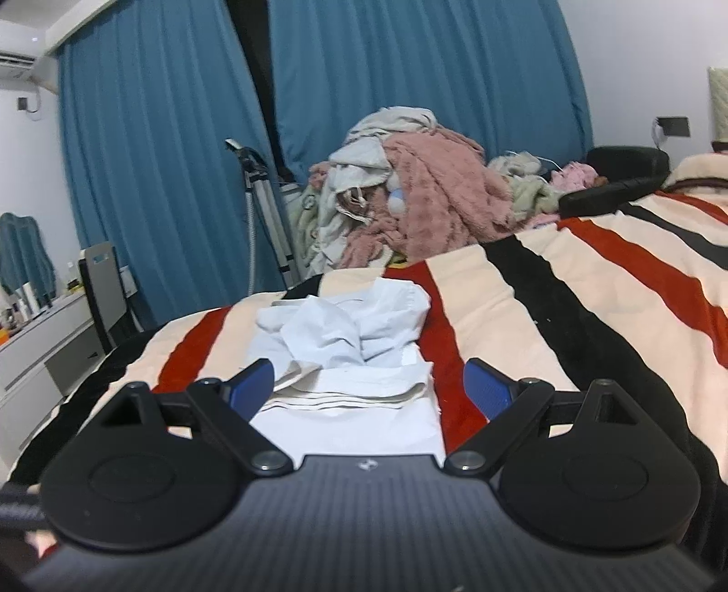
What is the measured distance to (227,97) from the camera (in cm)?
139.6

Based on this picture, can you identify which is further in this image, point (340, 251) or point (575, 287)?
point (340, 251)

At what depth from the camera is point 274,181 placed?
151.5 cm

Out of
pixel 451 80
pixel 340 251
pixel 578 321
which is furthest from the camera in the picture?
pixel 451 80

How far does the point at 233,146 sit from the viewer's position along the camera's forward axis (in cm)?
128.6

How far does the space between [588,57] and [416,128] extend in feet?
3.994

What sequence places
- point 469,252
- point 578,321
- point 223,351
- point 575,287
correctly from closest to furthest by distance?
point 578,321 < point 575,287 < point 223,351 < point 469,252

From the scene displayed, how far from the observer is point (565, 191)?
114.9 cm

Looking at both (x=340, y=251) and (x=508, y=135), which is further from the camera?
(x=508, y=135)

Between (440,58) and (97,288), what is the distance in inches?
73.96

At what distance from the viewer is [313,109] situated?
144.4 centimetres

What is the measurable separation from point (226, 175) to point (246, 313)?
1.151m

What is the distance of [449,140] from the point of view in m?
1.222

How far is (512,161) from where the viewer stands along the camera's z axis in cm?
140.3

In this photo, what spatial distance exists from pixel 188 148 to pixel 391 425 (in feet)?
5.528

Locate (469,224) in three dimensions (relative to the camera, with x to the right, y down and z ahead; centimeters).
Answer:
(32.7, -19.3, 108.4)

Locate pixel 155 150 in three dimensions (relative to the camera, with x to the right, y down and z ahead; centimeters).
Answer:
(-112.0, -68.4, 140.9)

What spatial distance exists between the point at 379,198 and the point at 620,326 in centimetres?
95.8

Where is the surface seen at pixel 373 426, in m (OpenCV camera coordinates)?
(0.002, 0.137, 0.301)

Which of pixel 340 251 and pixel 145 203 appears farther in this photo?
pixel 145 203

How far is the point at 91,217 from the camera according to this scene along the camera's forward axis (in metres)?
1.454

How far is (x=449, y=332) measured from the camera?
0.443 meters

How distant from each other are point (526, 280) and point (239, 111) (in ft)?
5.032
